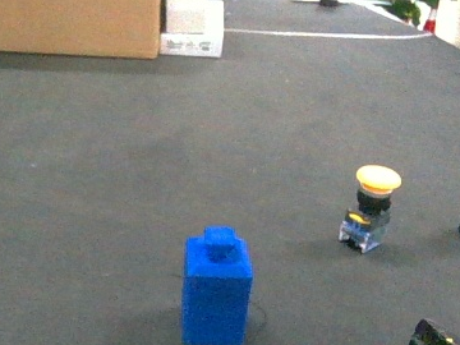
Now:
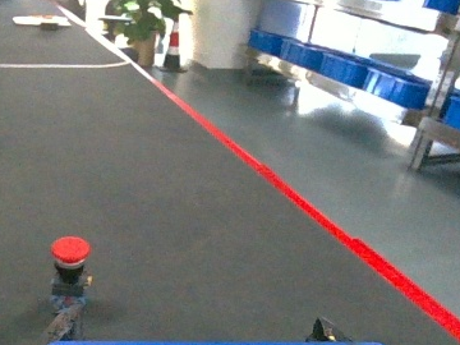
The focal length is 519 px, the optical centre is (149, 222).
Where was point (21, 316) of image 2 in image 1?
[429, 237]
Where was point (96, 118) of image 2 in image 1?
[417, 81]
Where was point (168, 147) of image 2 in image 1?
out of view
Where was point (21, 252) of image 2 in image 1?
hidden
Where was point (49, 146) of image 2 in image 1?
[379, 101]
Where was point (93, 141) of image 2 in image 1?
[425, 100]
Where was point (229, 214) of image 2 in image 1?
out of view
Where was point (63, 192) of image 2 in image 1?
[414, 141]
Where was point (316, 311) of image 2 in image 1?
out of view
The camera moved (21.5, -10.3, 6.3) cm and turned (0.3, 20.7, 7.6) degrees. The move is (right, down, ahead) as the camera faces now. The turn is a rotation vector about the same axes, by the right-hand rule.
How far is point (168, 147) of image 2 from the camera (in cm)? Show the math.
Match in image 1: out of view, so can't triangulate
Estimated depth: about 99.9 cm
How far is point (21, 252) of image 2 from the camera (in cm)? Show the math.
Match in image 1: hidden, so can't triangulate
Estimated depth: about 64.0 cm
